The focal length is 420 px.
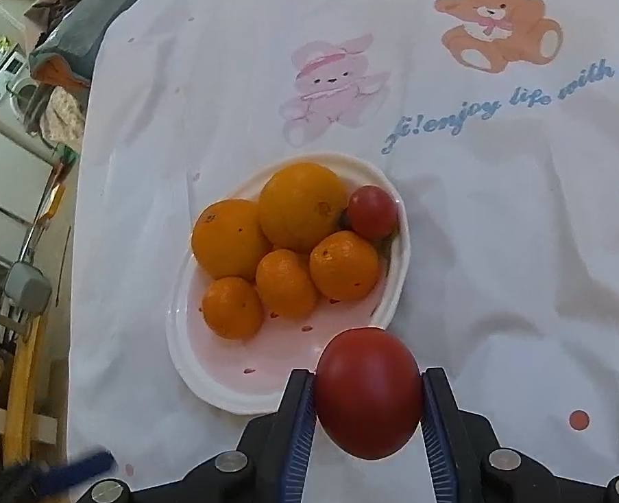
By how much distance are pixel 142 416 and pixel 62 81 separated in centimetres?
49.8

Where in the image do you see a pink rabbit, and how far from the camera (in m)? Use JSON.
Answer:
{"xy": [332, 90], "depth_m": 0.374}

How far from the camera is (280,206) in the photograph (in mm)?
274

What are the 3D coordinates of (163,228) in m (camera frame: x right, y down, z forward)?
(-0.143, -0.023, 0.395)

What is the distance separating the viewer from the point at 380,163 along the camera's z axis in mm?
302

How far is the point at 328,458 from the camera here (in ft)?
0.733

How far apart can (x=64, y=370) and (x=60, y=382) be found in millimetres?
49

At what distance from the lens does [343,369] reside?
0.106 meters

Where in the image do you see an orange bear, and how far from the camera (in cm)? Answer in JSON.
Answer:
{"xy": [498, 22], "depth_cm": 29.8}

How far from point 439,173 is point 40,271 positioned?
2131 mm

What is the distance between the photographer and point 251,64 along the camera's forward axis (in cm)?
46.0

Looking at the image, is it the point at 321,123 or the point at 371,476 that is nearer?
the point at 371,476

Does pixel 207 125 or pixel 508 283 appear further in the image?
pixel 207 125

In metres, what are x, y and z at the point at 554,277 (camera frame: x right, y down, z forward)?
(0.129, 0.013, 0.197)

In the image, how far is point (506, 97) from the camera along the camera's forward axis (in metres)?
0.263

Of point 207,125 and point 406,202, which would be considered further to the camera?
point 207,125

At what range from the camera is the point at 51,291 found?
1.714m

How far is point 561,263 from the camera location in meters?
0.197

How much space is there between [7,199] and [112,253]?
2.391m
